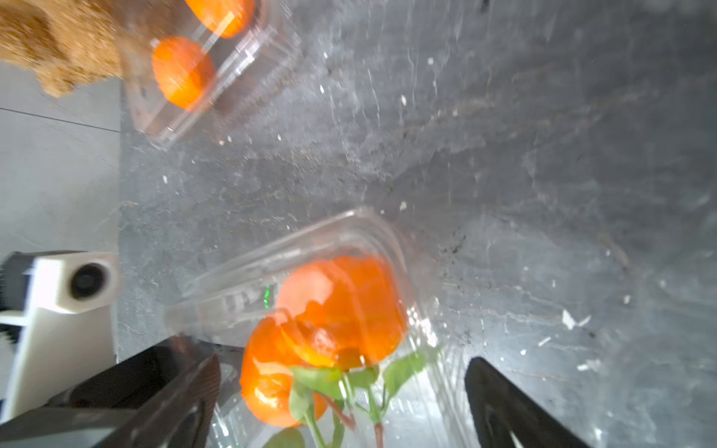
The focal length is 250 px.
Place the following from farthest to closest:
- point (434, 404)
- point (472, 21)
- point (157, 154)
point (157, 154)
point (434, 404)
point (472, 21)

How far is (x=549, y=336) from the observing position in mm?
144

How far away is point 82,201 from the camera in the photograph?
0.427 meters

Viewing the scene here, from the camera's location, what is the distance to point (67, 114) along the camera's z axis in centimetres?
39.0

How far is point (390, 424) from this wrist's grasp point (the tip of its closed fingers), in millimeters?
143

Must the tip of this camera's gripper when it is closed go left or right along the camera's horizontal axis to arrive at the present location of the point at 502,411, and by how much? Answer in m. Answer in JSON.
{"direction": "right", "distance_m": 0.047}

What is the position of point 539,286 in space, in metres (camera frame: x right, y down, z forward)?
(0.112, 0.033, 0.144)

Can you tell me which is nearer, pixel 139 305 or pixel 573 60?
pixel 573 60

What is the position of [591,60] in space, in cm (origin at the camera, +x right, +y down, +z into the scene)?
(12.5, -7.8, 12.7)

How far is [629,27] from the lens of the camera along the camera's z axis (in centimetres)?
12.0

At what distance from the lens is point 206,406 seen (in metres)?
0.080

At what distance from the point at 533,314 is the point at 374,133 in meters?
0.148

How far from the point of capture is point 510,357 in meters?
0.154

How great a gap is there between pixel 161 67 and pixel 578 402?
38.2 centimetres

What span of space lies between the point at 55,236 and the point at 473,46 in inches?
24.56

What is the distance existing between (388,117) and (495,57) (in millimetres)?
69

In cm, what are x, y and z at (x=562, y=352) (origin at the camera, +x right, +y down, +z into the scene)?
(12.3, 6.7, 14.1)

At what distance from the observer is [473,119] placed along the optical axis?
0.155m

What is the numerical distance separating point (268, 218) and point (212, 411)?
6.95 inches

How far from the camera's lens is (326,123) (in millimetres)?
206

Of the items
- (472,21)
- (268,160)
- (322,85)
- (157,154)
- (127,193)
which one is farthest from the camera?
(127,193)

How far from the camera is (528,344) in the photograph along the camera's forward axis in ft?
0.488

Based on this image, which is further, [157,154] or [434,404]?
[157,154]

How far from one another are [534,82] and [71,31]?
0.395 m

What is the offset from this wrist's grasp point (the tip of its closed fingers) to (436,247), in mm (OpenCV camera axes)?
(62, -36, 75)

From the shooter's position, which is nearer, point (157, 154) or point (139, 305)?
point (157, 154)

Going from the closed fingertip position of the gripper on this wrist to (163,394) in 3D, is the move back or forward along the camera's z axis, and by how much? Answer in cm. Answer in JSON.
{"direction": "back", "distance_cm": 2.5}
